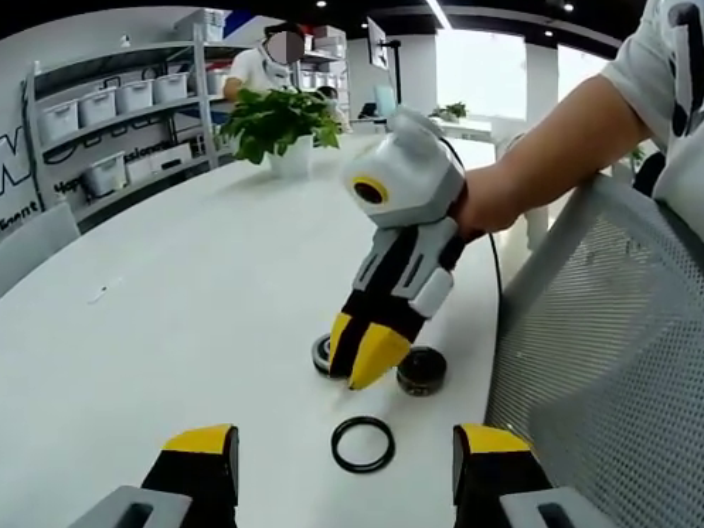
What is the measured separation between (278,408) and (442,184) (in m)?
0.214

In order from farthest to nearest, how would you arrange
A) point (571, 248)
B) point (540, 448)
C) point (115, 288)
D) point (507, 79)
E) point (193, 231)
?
point (507, 79) > point (193, 231) > point (115, 288) > point (571, 248) > point (540, 448)

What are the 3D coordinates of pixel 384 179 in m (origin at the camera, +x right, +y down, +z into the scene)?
(0.022, -0.058, 0.198)

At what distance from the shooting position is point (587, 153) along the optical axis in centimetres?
20.7

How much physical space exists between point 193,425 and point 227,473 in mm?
182

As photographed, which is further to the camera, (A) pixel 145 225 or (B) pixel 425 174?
(A) pixel 145 225

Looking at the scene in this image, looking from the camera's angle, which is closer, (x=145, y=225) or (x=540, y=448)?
(x=540, y=448)

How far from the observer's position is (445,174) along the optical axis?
0.648 ft

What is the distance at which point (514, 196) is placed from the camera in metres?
0.224

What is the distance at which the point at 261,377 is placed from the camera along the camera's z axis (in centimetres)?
25.1

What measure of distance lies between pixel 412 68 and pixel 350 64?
1.104 m

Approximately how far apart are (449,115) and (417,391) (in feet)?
14.068

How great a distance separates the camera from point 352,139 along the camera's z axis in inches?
65.04

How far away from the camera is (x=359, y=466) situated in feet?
0.564

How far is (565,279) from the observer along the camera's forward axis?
0.808 feet

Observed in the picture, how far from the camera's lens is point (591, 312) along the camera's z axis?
19.1 cm

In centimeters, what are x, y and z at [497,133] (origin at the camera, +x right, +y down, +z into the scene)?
(247.4, -230.6, 440.9)

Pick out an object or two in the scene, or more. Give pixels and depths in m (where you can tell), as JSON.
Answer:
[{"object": "metal wheel", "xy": [421, 370], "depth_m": 0.228}, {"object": "loose black rubber ring", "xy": [361, 443]}]
